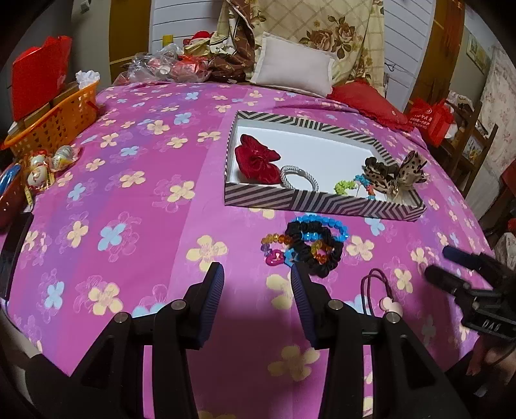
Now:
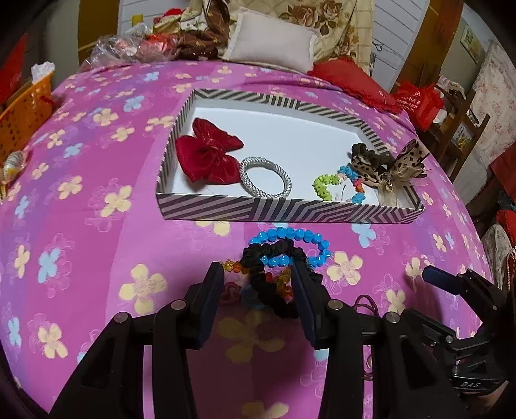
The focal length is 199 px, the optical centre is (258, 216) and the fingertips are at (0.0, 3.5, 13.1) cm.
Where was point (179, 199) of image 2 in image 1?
[241, 188]
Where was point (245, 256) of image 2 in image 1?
[289, 227]
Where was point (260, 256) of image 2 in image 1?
[299, 229]
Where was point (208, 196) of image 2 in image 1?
[263, 186]
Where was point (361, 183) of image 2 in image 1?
[372, 189]
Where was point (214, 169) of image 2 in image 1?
[261, 172]
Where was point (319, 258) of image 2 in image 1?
[340, 237]
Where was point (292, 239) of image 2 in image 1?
[320, 222]
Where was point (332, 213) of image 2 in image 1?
[349, 206]
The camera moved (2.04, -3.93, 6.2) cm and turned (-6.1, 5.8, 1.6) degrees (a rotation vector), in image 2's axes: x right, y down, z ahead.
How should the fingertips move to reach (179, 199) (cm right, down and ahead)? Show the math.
Match in image 1: (241, 188)
Lens distortion: too large to triangulate
Estimated depth ≈ 14.2 cm
Right of the camera ≈ -6.0 cm
Down from the camera ≈ -1.3 cm
From the fingertips = (right, down, depth) − fingertips = (-6.0, -1.3, 14.2) − (0.0, 3.5, 13.1) = (-6.0, -4.8, 1.1) cm
Between the fingers? no
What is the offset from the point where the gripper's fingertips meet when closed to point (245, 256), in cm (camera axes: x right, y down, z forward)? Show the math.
Match in image 1: (289, 227)
Lens distortion: small
With the camera's turn undone = (289, 227) rotated by (6.1, -5.8, -1.6) degrees = (269, 205)
Shift in y = 205 − 256 = -51 px
Pixels from centre = 205 − 216 = -11 px
Depth = (focal length × move down − pixels from centre × move ahead) / shift = (199 × (-3.93) − (-11) × 6.2) / (-51) = (-782.07 − (-68.2)) / (-51) = -713.87 / (-51) = 14.0 cm
Right of the camera = (x − centre x) × depth / focal length = (245 − 258) × 14.0 / 199 = -0.9 cm
Down from the camera = (y − centre y) × depth / focal length = (256 − 216) × 14.0 / 199 = 2.8 cm
From the fingertips = (right, down, depth) − fingertips = (-0.9, 2.8, 14.0) − (0.0, 3.5, 13.1) = (-0.9, -0.7, 0.9) cm
Between the fingers? maybe
